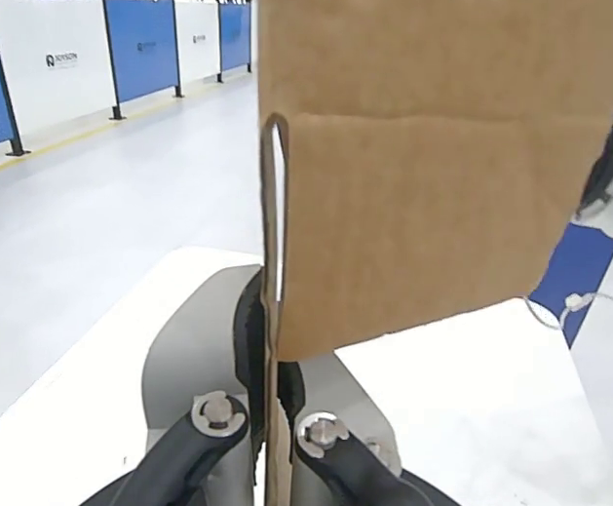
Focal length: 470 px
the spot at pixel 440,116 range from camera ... 0.084 m
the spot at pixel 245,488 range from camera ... 0.086 m
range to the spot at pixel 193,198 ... 2.905 m
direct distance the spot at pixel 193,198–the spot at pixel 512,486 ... 2.703 m
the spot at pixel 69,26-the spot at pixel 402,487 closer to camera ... The spot at pixel 402,487
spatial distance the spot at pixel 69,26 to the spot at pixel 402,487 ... 4.606 m
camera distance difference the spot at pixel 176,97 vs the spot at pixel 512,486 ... 5.115 m
